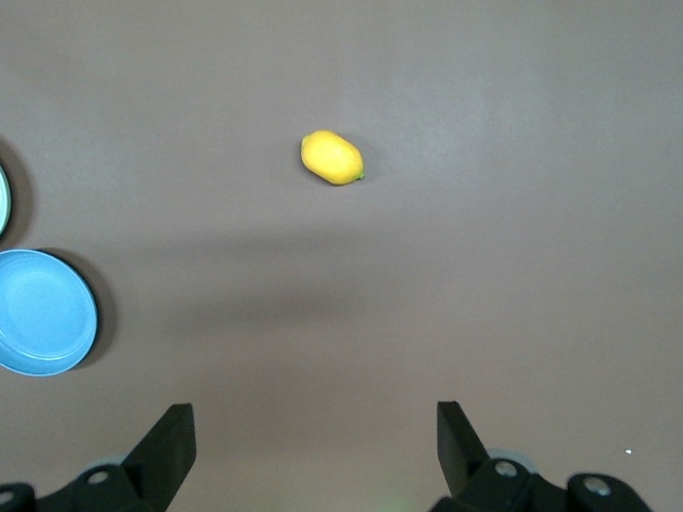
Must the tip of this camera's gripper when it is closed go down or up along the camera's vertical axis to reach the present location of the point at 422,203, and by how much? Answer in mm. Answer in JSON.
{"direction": "up", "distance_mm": 137}

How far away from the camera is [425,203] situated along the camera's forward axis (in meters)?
0.586

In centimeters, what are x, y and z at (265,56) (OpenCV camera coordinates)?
(-10.7, -27.5, 55.9)

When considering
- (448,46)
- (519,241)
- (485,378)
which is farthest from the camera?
(485,378)

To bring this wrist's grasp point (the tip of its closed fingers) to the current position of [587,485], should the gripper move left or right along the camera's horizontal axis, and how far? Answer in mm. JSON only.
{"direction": "right", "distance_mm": 68}

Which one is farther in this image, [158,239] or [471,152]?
[158,239]

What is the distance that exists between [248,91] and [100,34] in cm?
21.6

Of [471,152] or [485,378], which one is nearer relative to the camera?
[471,152]

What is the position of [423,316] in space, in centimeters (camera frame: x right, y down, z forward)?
(11.8, 8.7, 61.6)

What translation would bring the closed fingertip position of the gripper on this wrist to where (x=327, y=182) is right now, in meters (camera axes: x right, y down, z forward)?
(-0.013, -0.166, 0.423)

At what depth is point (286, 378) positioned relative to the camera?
0.644 m

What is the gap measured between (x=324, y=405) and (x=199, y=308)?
9.73 inches

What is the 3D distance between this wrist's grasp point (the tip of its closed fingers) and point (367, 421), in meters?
0.529

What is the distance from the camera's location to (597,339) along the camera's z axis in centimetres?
61.2

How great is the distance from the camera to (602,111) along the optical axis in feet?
1.816

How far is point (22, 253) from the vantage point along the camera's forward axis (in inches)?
23.81

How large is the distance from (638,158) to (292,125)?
479 mm

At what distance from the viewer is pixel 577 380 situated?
62.5cm

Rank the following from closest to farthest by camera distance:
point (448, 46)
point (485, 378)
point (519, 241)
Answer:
point (448, 46) → point (519, 241) → point (485, 378)

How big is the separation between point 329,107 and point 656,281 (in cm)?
53.2

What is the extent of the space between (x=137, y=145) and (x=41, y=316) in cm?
30.7

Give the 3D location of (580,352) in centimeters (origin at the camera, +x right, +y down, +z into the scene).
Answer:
(35.5, 14.3, 61.7)

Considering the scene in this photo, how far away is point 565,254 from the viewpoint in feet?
1.939

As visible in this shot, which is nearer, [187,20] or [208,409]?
[187,20]

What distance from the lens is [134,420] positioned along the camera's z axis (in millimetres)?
669

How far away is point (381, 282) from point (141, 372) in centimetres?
40.7

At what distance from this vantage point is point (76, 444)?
68.2 cm
